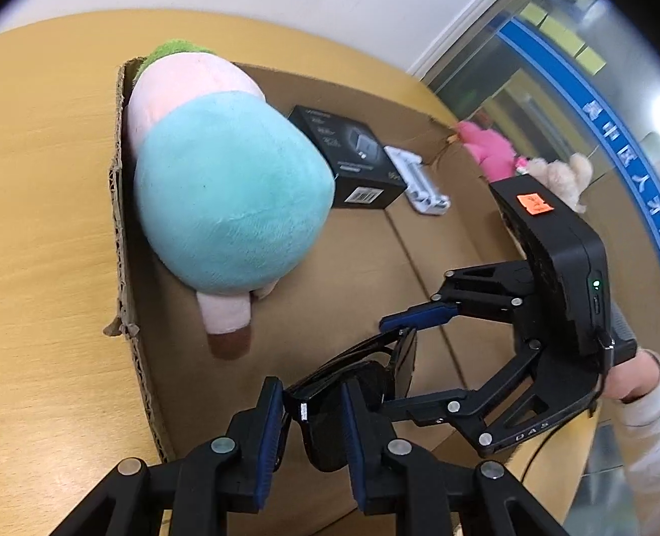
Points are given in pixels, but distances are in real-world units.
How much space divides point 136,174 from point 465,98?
1073 mm

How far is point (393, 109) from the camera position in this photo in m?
0.350

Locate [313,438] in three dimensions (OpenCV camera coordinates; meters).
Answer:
(-0.006, 0.073, 0.119)

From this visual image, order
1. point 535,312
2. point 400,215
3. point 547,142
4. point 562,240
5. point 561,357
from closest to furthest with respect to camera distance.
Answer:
point 562,240
point 561,357
point 535,312
point 400,215
point 547,142

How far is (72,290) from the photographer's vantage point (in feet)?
0.483

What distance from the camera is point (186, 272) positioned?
5.62 inches

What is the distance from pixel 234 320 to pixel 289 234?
2.52 inches

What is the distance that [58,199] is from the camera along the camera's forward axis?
16.4 cm

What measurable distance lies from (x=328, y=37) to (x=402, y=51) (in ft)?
0.851

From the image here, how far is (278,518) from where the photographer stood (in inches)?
5.57

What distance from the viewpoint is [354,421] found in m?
0.091

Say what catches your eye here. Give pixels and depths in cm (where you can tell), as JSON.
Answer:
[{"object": "black product box", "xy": [350, 157], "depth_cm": 27.8}, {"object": "cardboard box", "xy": [127, 237]}, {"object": "pink plush", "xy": [485, 150], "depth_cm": 55.7}, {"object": "beige plush", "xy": [561, 177], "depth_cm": 54.0}, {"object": "sunglasses", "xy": [323, 429]}, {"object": "wooden table", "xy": [7, 257]}]

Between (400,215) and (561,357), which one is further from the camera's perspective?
(400,215)

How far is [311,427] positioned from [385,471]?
0.057 m

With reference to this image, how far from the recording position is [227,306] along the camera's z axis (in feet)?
0.545

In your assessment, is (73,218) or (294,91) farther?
(294,91)

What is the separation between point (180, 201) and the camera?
0.385 ft

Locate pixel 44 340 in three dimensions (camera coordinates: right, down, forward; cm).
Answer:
(-17.0, 3.7, 12.3)
